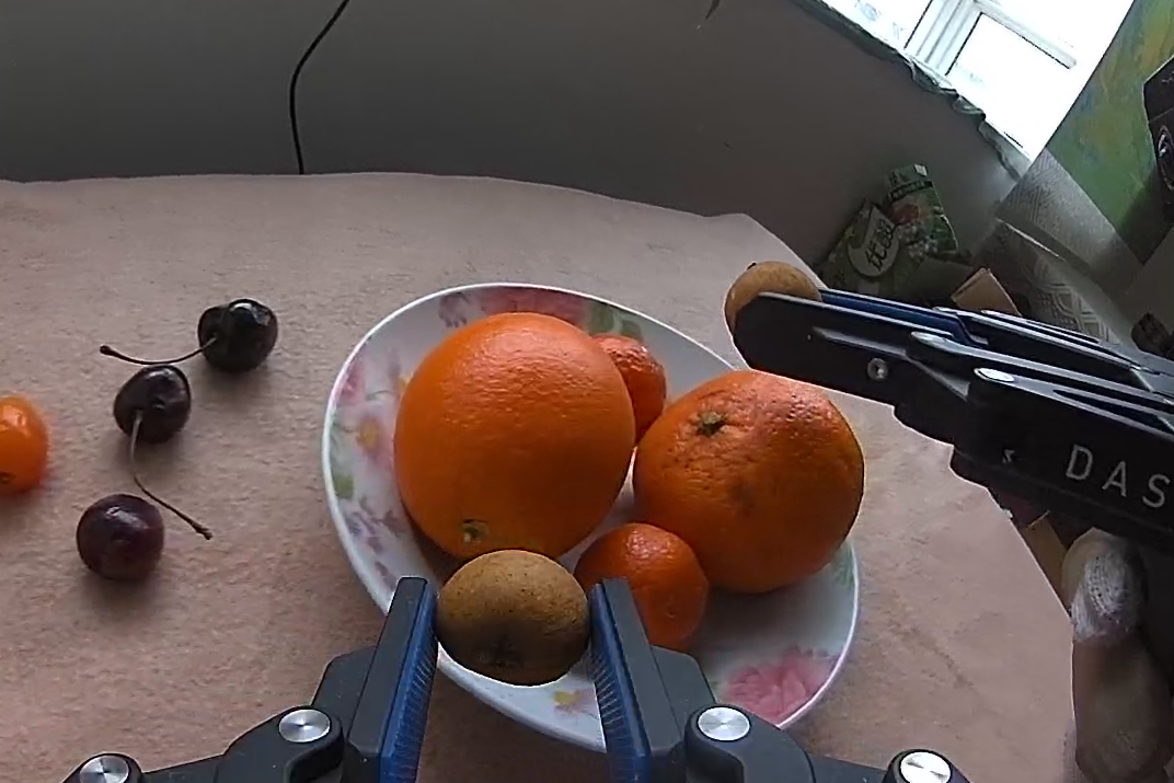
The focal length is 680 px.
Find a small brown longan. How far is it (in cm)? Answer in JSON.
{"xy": [514, 614], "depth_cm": 11.0}
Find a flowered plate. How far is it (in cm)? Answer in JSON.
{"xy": [352, 399], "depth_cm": 18.8}
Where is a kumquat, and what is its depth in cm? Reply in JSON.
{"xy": [10, 444], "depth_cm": 15.0}
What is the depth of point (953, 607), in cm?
25.6
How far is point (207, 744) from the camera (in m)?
0.135
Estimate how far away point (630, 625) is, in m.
0.105
